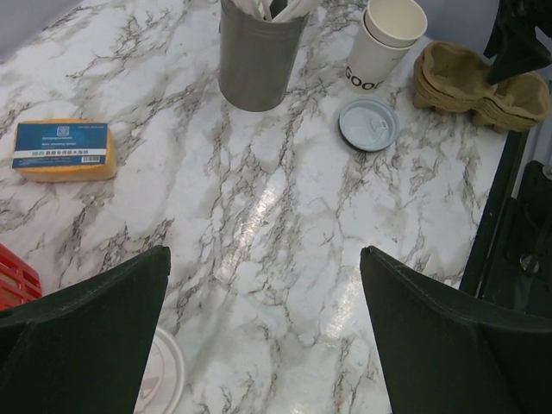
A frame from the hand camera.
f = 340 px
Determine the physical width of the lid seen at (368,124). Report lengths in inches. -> Approximately 3.7 inches.
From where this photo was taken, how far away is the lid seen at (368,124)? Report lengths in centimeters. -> About 52.7 centimeters from the camera.
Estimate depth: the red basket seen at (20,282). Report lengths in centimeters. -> It's roughly 31.2 centimeters from the lens.
